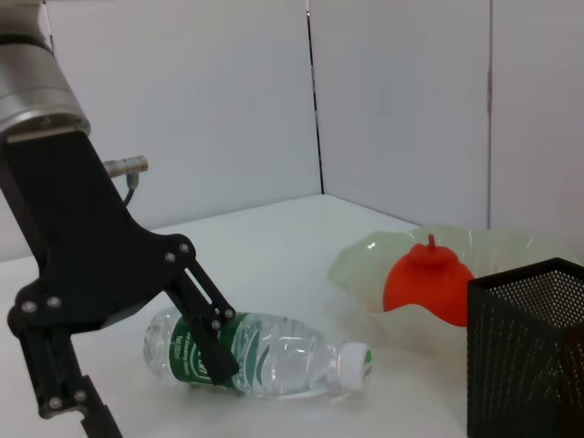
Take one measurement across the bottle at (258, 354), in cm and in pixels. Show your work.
True span ≈ 18.1 cm
Opposite edges: (142, 344), (370, 365)
Span in the image = √((370 − 142)² + (365 − 344)²) = 229 px
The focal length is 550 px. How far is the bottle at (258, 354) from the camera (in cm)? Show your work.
Depth = focal length × true span / span in the image = 550 × 18.1 / 229 = 43.5 cm
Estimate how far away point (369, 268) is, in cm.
55.8
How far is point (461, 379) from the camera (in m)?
0.427
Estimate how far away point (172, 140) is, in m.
0.885
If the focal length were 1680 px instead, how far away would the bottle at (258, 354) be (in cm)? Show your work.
Depth = focal length × true span / span in the image = 1680 × 18.1 / 229 = 132.8 cm
